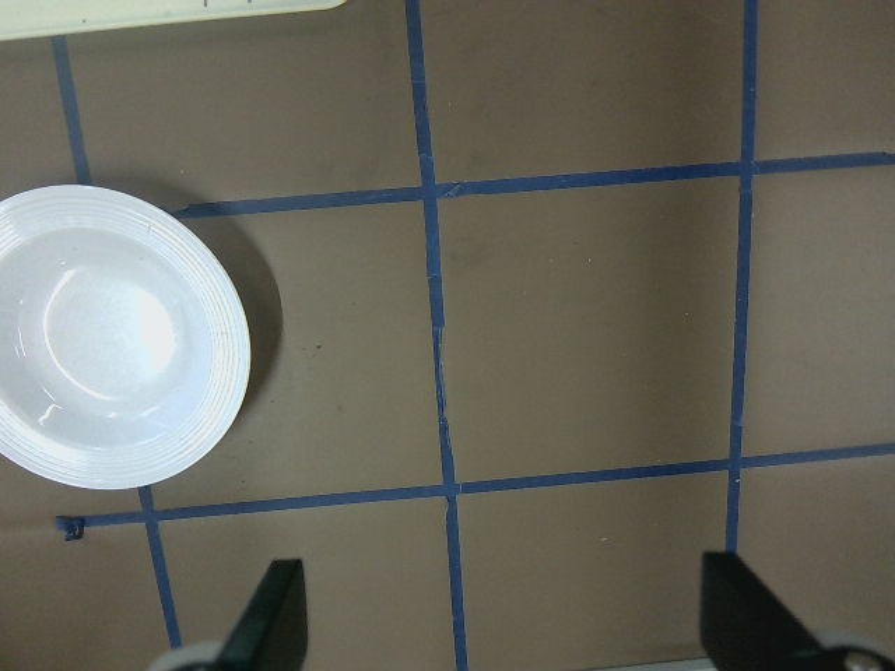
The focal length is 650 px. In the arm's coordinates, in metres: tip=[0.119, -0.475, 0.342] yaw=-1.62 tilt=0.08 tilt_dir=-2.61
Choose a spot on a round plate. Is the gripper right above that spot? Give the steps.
Round plate: pixel (126, 357)
Going straight down, the gripper lands at: (446, 331)
Gap right in the picture ~ -0.241 m
Gap up in the picture ~ -0.009 m
Picture right, in the arm's axes = (cos(yaw), sin(yaw)) = (cos(-1.62), sin(-1.62)) = (-0.049, -0.999)
Picture up, in the arm's axes = (-sin(yaw), cos(yaw)) = (0.999, -0.049)
Move = gap right * picture right + gap up * picture up = -0.241 * (-0.049, -0.999) + (-0.009) * (0.999, -0.049) = (0.003, 0.241) m
Goal = tip + move = (0.119, -0.475) + (0.003, 0.241) = (0.122, -0.234) m
Distance to move = sqrt(0.003**2 + 0.241**2) = 0.241 m
Lined up (within 0.02 m)? 0.241 >= 0.02, so no
